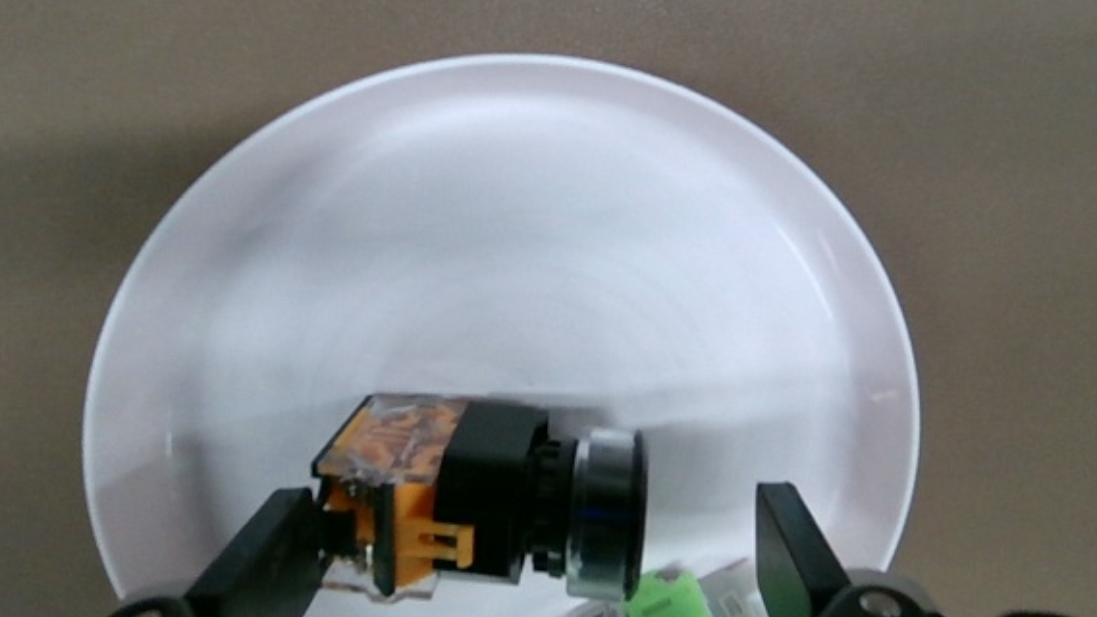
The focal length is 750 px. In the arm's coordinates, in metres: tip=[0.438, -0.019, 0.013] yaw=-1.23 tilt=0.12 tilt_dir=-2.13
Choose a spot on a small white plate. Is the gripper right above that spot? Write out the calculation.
Small white plate: pixel (556, 232)
Where the gripper would land: (535, 498)
Gap right in the picture ≈ 0.007 m
Gap up in the picture ≈ 0.055 m
Picture right, in the arm's axes = (cos(yaw), sin(yaw)) = (cos(-1.23), sin(-1.23)) = (0.334, -0.942)
Picture up, in the arm's axes = (-sin(yaw), cos(yaw)) = (0.942, 0.334)
Move = gap right × picture right + gap up × picture up = 0.007 × (0.334, -0.942) + 0.055 × (0.942, 0.334) = (0.054, 0.012) m
Target = tip + move = (0.438, -0.019) + (0.054, 0.012) = (0.492, -0.007) m
Distance to move = √(0.054² + 0.012²) = 0.055 m
Lined up (within 0.02 m)? 0.055 ≥ 0.02, so no
